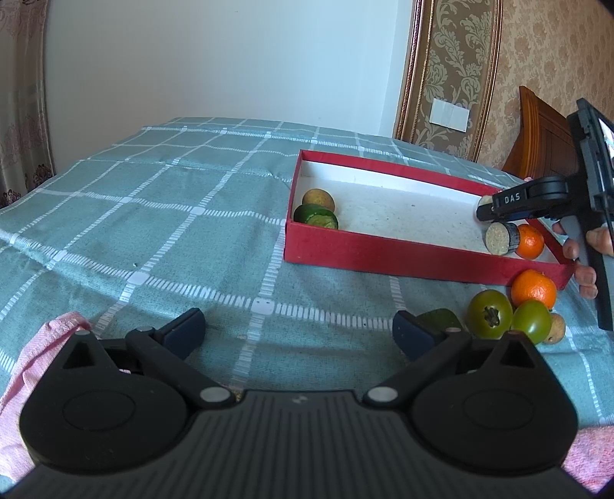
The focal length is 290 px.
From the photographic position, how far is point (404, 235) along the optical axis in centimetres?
25.7

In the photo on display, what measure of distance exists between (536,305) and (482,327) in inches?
2.09

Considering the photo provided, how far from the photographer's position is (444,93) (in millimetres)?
771

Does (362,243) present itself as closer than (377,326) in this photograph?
No

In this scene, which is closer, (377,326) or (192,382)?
(192,382)

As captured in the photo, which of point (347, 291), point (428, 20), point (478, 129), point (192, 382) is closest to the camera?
point (192, 382)

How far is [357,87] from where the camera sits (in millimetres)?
806

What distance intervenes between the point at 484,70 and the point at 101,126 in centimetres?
135.5

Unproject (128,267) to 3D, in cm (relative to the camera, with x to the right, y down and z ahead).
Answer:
(-12.3, 1.7, 18.0)

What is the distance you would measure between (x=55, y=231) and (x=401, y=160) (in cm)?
54.3

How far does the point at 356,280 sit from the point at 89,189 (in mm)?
321

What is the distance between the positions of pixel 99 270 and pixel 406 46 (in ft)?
3.095

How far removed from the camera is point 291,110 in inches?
32.52

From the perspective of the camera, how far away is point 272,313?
0.166m

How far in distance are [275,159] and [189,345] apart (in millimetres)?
330

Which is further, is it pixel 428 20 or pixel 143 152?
pixel 428 20

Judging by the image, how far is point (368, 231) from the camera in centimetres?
25.4

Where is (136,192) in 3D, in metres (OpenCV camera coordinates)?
(-0.181, -0.056, 0.278)

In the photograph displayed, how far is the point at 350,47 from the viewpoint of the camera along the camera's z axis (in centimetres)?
72.9

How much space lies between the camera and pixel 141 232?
8.56 inches

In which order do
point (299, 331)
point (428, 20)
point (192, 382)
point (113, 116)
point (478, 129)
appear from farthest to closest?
point (478, 129) > point (113, 116) > point (428, 20) > point (299, 331) > point (192, 382)

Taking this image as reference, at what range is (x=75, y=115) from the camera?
2.225 feet

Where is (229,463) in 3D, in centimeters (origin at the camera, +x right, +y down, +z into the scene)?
(-1.2, 4.0, 3.9)
